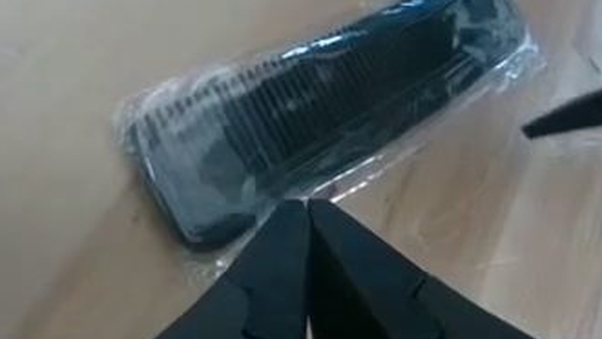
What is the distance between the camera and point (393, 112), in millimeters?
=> About 145 mm
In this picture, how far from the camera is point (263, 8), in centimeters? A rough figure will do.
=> About 13 cm
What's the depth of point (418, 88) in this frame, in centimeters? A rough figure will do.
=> About 15 cm
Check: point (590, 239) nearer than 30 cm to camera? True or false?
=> True
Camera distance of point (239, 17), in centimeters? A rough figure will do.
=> About 13 cm
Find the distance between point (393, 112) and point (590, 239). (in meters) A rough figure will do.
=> About 0.08 m
